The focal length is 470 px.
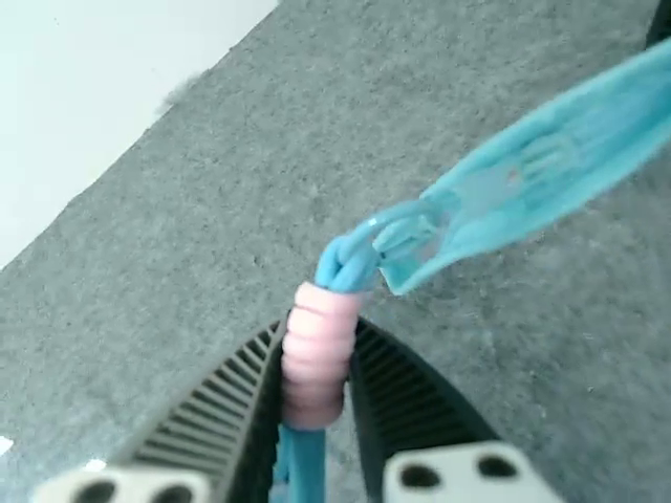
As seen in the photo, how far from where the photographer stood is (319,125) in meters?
0.383

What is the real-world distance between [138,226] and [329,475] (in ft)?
0.848

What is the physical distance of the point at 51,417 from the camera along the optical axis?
37.1 cm

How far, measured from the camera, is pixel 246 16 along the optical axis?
453 mm

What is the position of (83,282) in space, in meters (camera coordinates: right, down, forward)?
(-0.216, 0.024, 0.407)

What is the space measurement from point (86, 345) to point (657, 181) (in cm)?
42.1

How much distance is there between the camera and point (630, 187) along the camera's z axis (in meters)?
0.287

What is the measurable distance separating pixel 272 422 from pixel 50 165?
0.470 metres

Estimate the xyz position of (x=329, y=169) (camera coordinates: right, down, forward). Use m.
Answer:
(-0.004, -0.066, 0.364)

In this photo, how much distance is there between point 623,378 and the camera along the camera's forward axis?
0.837 ft

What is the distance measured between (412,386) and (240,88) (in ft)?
1.274

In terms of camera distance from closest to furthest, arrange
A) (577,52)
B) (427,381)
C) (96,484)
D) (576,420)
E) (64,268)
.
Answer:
(96,484)
(427,381)
(576,420)
(577,52)
(64,268)

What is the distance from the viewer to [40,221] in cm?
48.3

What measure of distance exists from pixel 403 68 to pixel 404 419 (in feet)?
1.120

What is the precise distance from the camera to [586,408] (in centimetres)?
25.6

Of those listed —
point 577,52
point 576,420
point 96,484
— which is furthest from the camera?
point 577,52

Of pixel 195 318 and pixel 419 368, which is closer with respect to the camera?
pixel 419 368

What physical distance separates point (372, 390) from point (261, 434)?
0.91 inches

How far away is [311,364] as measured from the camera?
103 mm

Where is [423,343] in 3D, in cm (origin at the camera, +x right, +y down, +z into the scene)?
(5.5, 5.5, 29.5)

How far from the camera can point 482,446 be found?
0.249ft

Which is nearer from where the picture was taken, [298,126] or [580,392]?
[580,392]

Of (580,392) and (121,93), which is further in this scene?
(121,93)
